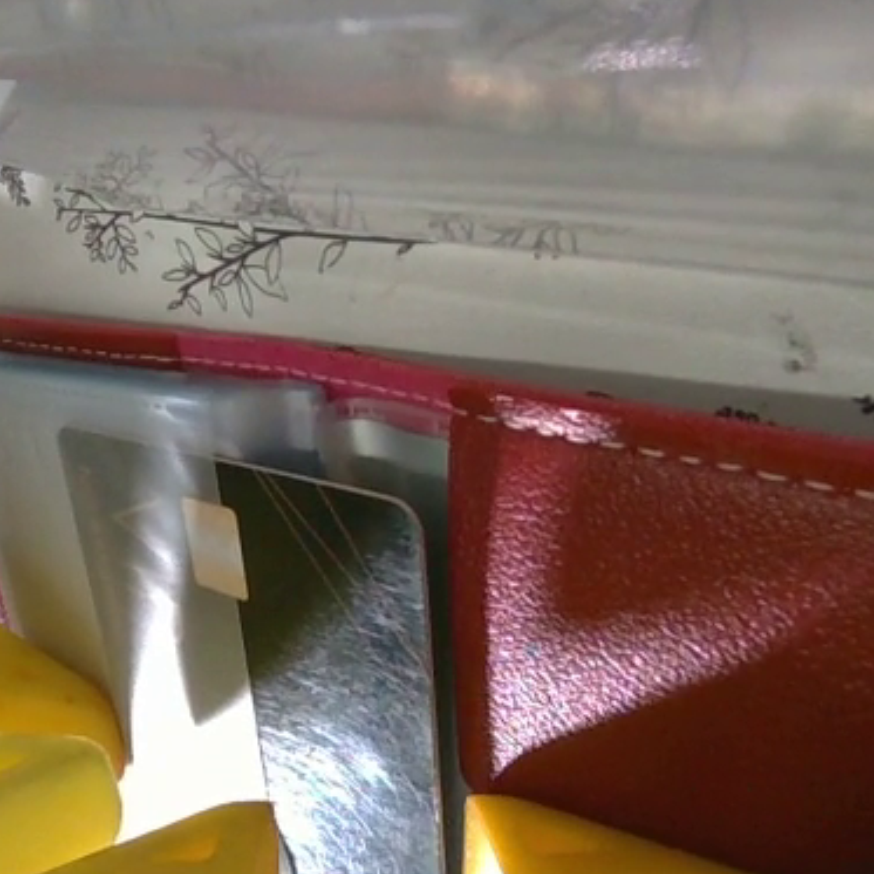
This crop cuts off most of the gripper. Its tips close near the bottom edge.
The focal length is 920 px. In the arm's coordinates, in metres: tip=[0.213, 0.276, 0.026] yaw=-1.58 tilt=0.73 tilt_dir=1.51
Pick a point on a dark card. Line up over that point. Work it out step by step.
Dark card: pixel (343, 680)
Where the gripper would land: (417, 800)
Gap right in the image ~ -0.010 m
Gap up in the image ~ 0.011 m
Image right, in the arm's axes = (cos(yaw), sin(yaw)) = (cos(-1.58), sin(-1.58)) = (-0.009, -1.000)
Image up, in the arm's axes = (-sin(yaw), cos(yaw)) = (1.000, -0.009)
Move = gap right * image right + gap up * image up = -0.010 * (-0.009, -1.000) + 0.011 * (1.000, -0.009) = (0.011, 0.010) m
New position = tip + move = (0.213, 0.276) + (0.011, 0.010) = (0.224, 0.286) m
Distance to move = sqrt(0.011**2 + 0.010**2) = 0.015 m
Already lined up (within 0.02 m)? 0.015 < 0.02, so yes
